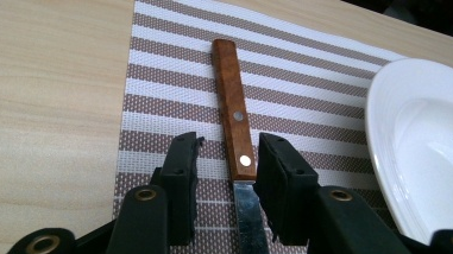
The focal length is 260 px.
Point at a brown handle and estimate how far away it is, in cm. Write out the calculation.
Location: (228, 81)
Edge pixels: (221, 112), (245, 108)
Apparent size = sqrt((245 - 221)**2 + (112 - 108)**2) = 24 px
Physical size ~ 1.4 cm
Depth = focal length * physical size / apparent size = 260 * 1.4 / 24 = 15.2 cm
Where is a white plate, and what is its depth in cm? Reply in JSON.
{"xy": [411, 107], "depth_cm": 18.0}
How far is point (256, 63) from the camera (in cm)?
18.7
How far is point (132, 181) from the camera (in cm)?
12.1
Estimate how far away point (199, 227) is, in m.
0.121
